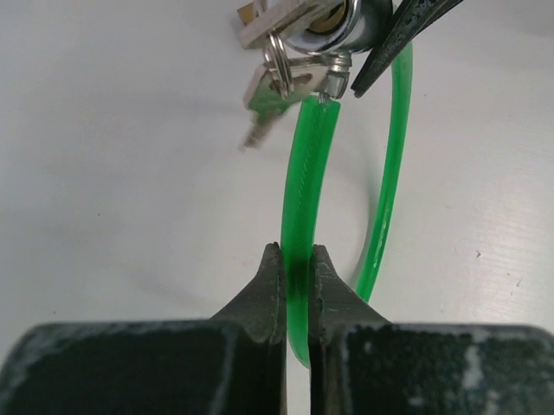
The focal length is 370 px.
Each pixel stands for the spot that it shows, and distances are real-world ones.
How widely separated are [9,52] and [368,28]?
466mm

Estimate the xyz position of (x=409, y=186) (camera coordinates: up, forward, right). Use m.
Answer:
(0.019, 0.320, 0.117)

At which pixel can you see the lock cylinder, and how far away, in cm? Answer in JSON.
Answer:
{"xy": [343, 22], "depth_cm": 9.8}

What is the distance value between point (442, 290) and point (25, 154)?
413 millimetres

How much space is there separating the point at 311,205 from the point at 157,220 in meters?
0.26

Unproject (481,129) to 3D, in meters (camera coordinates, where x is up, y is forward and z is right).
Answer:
(0.071, 0.324, 0.186)

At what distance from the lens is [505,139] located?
31.8cm

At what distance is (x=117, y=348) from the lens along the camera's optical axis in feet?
0.11

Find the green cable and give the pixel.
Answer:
(304, 190)

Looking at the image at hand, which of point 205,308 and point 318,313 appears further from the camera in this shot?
point 205,308

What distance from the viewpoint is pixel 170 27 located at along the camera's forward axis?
40.4 cm

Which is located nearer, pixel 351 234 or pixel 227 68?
pixel 351 234

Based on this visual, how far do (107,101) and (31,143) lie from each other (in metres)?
0.09

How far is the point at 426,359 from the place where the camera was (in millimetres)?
31

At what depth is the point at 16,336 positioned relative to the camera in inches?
13.24

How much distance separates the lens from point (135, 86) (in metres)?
0.39

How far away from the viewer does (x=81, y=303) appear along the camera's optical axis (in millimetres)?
336

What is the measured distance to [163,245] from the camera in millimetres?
339

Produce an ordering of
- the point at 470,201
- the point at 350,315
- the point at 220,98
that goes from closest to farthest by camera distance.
the point at 350,315 < the point at 470,201 < the point at 220,98
